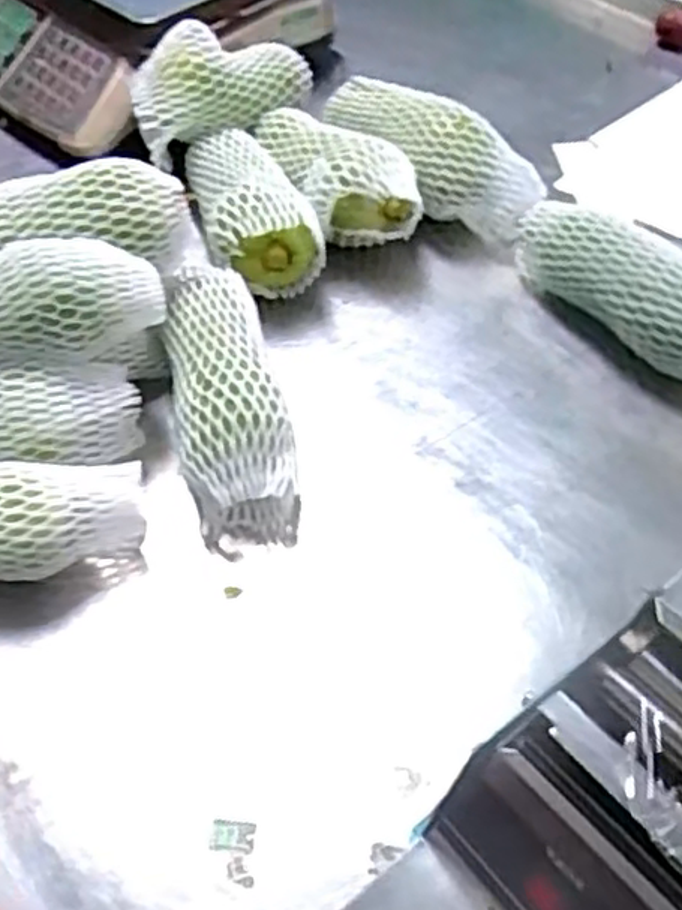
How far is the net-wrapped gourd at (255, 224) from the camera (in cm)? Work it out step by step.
Endpoints: (190, 146), (308, 288)
True size ≈ 16.4 cm
Apparent size = √((308 − 190)² + (288 − 146)²) = 185 px
Focal length ≈ 910 px
Distance from the camera = focal length × true size ÷ apparent size = 910 × 16.4 ÷ 185 = 80.7 cm
